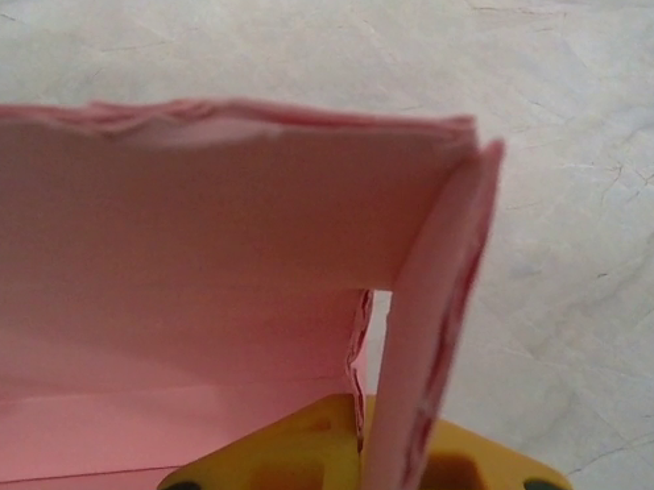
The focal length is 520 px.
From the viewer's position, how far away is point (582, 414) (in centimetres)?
19.2

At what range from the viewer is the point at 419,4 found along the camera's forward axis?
11.48 inches

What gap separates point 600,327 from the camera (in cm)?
20.7

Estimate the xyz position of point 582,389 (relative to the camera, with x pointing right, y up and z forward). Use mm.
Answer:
(99, -56, 196)

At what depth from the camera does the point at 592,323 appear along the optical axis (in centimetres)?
20.8

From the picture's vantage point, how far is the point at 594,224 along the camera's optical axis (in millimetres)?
228

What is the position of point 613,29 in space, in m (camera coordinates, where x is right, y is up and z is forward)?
(0.164, 0.124, 0.284)

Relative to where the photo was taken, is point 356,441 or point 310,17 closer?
point 356,441

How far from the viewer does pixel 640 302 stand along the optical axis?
0.212m

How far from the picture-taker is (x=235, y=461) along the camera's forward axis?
0.070 m

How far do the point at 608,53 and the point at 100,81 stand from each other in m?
0.272

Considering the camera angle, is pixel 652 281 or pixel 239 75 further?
pixel 239 75

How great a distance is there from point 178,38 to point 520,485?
0.909ft

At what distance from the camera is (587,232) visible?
0.226m

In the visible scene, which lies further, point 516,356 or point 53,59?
point 53,59

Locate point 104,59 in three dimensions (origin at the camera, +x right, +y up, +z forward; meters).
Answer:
(-0.115, 0.096, 0.270)

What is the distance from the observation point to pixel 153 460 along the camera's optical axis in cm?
17.6

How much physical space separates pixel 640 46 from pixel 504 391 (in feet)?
0.710

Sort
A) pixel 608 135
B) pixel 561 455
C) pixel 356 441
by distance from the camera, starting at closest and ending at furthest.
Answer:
pixel 356 441 < pixel 561 455 < pixel 608 135

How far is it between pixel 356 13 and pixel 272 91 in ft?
0.242

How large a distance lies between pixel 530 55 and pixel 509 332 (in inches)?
6.25

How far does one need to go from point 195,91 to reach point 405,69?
10.9cm

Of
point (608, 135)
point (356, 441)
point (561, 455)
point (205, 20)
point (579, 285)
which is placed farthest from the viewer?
point (205, 20)
